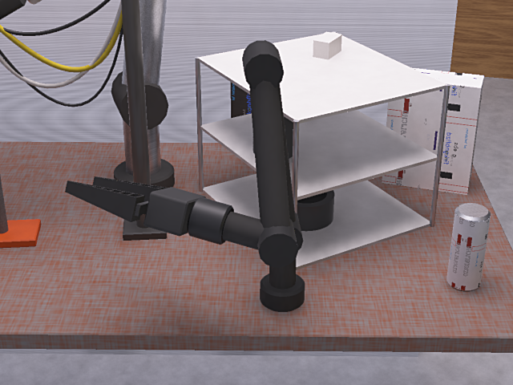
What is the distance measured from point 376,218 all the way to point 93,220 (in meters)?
0.507

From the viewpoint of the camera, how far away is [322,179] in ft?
4.689

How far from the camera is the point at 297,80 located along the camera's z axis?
1459 millimetres

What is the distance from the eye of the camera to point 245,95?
5.814 feet

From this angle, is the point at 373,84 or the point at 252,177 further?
the point at 252,177

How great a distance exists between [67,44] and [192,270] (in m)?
0.835

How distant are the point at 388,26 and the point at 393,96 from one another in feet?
2.180

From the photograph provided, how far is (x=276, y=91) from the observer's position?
1.171 m

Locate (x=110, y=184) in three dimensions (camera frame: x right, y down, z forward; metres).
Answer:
(-0.212, -0.012, 1.282)

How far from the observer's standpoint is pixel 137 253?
148.6 centimetres

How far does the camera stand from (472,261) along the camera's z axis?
4.448 feet

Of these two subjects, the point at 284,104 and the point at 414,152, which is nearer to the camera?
the point at 284,104

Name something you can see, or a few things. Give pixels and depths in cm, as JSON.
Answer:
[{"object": "can", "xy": [468, 246], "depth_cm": 134.4}]

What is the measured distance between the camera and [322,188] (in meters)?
1.402

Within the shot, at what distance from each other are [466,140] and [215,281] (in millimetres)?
550

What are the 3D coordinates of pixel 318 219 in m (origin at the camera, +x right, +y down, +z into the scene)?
(0.108, 0.047, 1.533)

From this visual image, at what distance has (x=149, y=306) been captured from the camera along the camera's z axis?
134.9 centimetres

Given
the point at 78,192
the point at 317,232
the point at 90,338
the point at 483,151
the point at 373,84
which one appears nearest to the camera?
the point at 78,192
